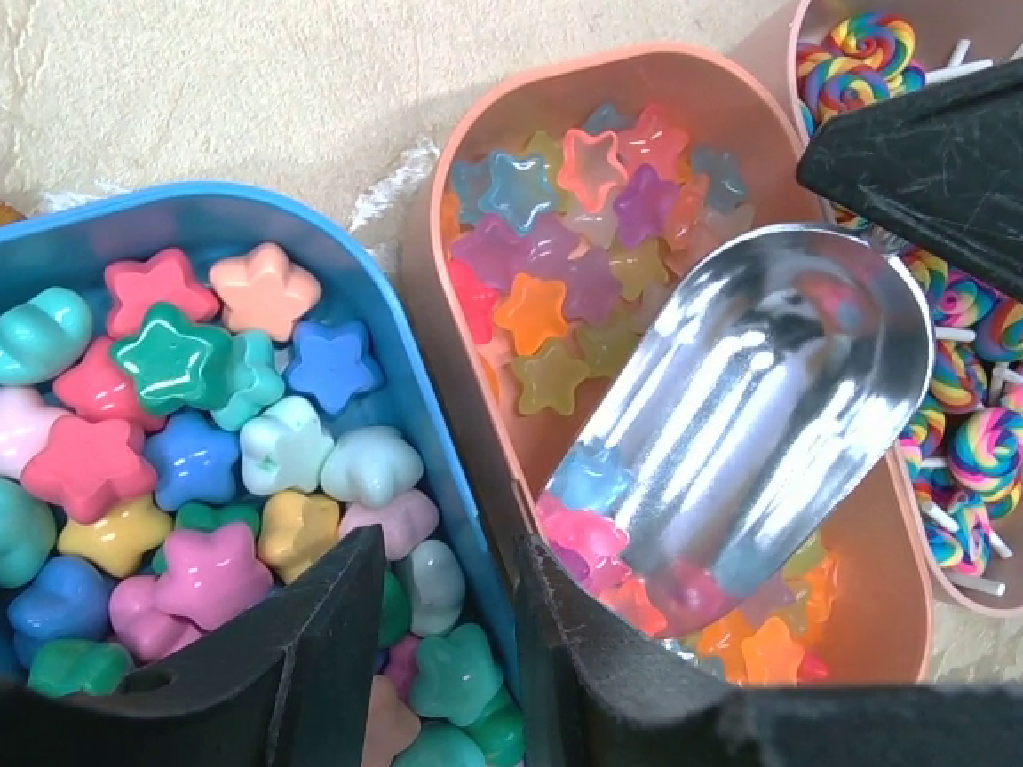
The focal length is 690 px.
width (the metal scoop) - 2.2 inches
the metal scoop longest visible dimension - 3.2 inches
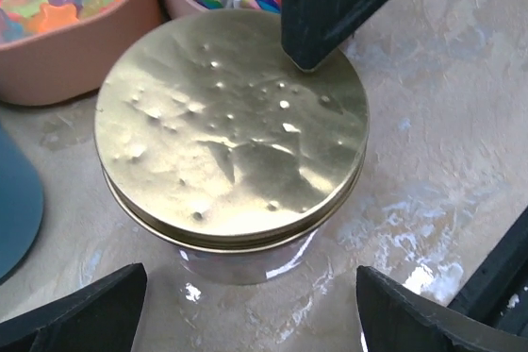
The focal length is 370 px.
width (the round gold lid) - 3.1 inches
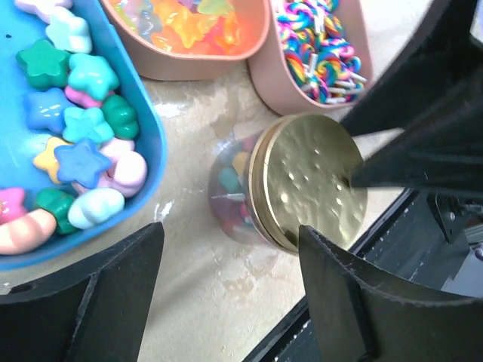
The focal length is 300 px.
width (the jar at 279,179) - 3.6 inches
